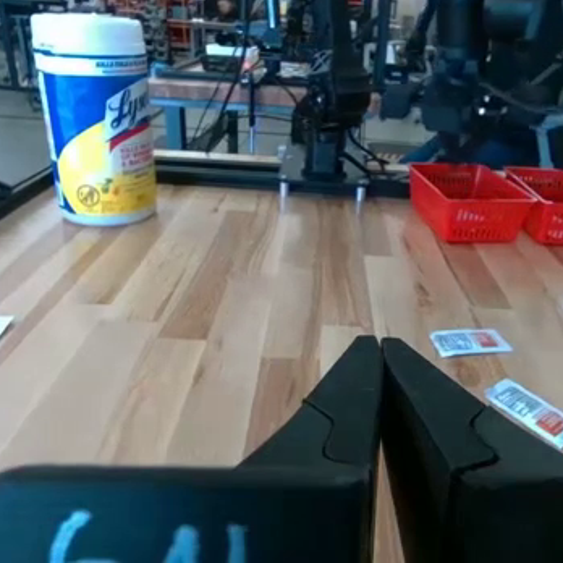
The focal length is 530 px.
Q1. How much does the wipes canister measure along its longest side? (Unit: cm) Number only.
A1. 20.8

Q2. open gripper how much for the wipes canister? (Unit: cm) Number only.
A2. 10.5

